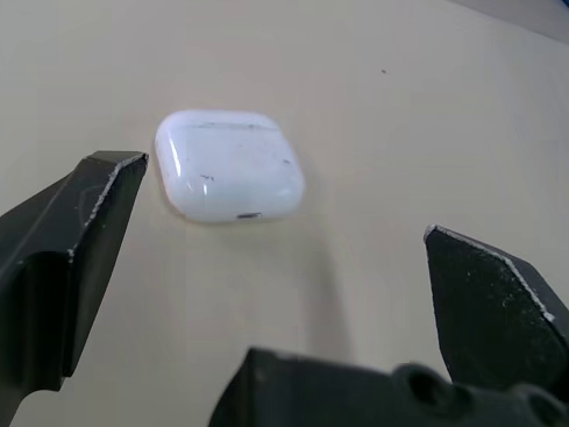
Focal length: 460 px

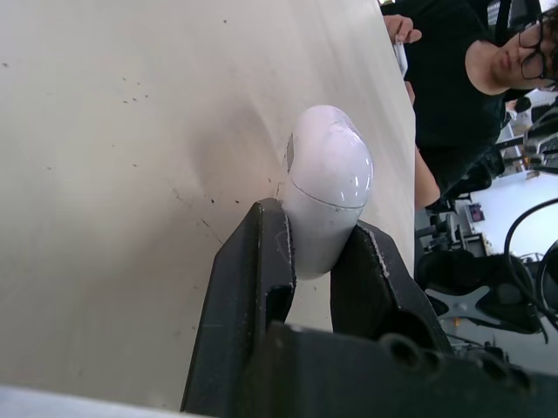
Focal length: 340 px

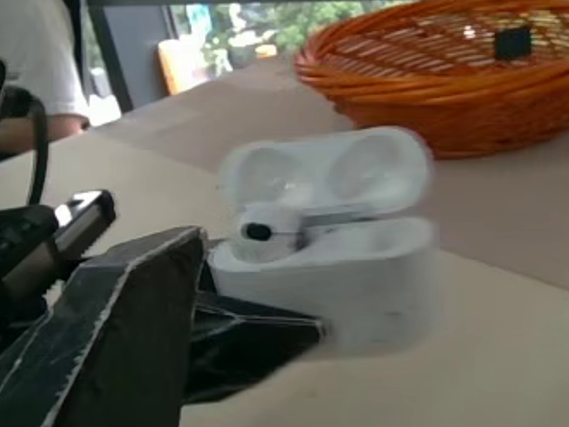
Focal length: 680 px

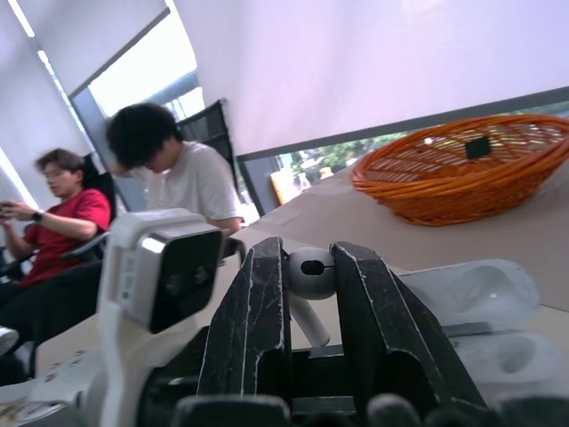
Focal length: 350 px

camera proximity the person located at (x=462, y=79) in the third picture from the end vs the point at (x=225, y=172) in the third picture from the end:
The point at (x=225, y=172) in the third picture from the end.
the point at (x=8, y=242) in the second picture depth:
6 centimetres.
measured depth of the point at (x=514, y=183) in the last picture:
36 centimetres.
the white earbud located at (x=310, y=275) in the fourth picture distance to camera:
9 centimetres.
